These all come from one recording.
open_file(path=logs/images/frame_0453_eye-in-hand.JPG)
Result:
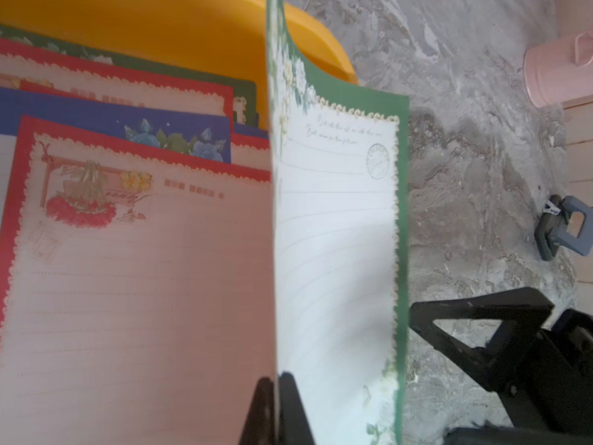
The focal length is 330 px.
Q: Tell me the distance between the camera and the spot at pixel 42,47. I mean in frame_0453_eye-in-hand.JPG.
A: 16.0 cm
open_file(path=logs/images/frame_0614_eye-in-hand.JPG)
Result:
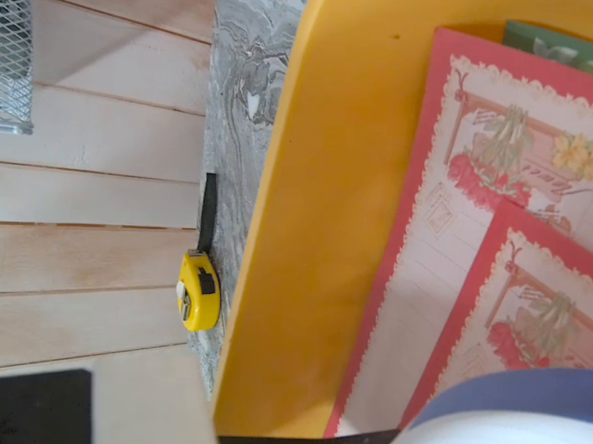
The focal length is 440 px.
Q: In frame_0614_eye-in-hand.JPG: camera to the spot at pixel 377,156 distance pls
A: 17.3 cm
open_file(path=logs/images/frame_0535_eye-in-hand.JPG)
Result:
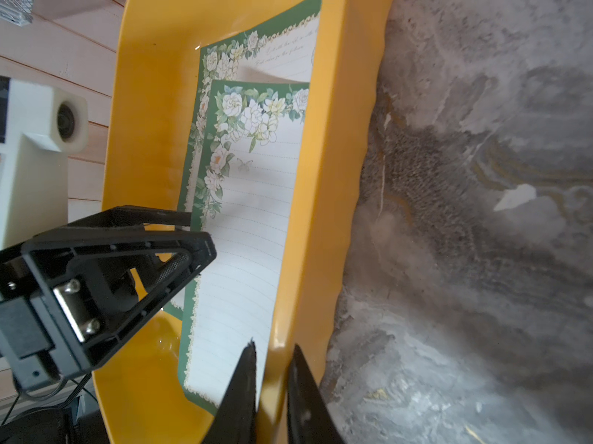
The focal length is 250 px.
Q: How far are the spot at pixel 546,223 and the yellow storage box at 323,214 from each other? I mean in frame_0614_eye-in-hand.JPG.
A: 8.2 cm
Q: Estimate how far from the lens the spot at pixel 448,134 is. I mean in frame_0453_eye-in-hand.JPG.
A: 39.1 cm
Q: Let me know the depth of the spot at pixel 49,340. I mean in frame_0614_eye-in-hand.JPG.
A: 49.6 cm
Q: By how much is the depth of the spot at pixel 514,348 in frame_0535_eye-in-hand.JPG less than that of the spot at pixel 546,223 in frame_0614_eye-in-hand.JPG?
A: 2.9 cm
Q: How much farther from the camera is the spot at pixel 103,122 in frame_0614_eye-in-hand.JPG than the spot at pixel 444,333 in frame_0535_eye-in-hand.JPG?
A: 35.8 cm
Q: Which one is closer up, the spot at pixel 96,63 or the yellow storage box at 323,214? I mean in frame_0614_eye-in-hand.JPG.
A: The yellow storage box at 323,214
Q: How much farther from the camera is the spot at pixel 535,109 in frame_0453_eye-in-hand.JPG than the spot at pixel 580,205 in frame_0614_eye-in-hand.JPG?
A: 41.6 cm
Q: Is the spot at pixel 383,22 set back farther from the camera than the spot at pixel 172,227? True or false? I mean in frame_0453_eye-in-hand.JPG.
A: True
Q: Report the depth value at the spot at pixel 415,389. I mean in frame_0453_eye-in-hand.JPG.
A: 34.7 cm
